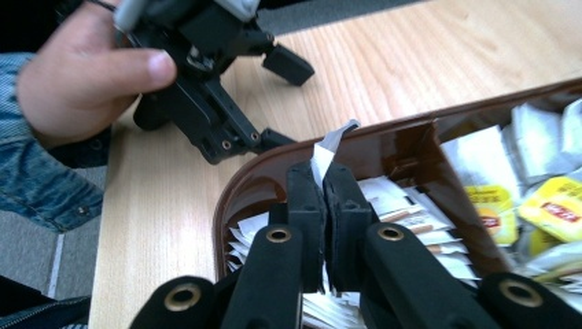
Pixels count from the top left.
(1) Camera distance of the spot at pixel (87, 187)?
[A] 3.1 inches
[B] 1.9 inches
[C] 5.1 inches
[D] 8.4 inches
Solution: D
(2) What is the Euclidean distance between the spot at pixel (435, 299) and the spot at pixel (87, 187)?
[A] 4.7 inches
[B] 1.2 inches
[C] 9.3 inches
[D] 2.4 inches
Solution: C
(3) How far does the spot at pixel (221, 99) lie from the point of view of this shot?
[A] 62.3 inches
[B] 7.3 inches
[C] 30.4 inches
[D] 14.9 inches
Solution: B
